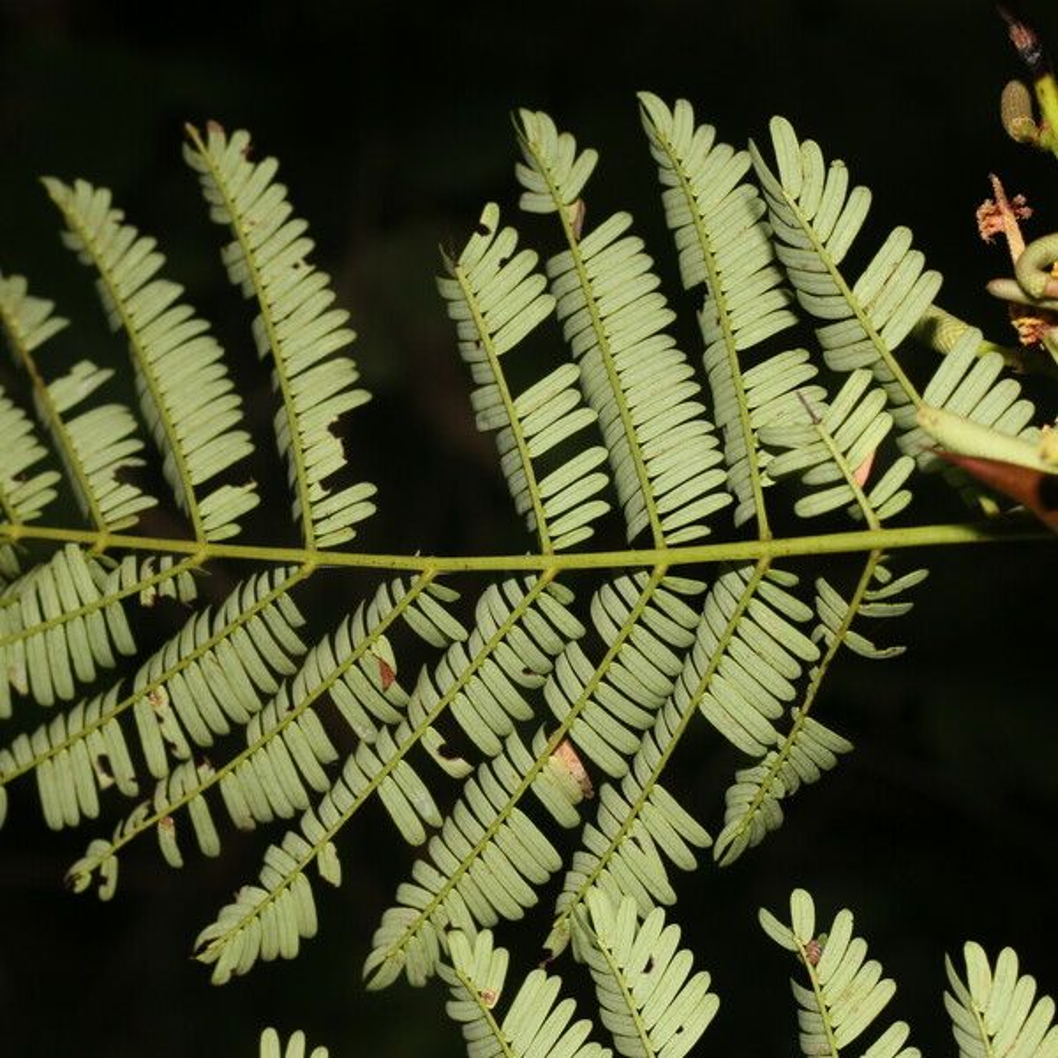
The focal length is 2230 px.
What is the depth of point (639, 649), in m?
0.248
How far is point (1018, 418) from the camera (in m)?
0.232
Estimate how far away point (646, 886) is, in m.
0.250
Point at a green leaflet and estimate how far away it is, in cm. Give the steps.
Position in the image: (623, 351)
Edge pixels: (531, 111), (693, 538)
Apparent span = √((693 - 531)² + (538 - 111)²) = 457 px
Actual span ≈ 5.1 cm
Distance = focal length × actual span / apparent span = 2230 × 5.1 / 457 = 24.9 cm
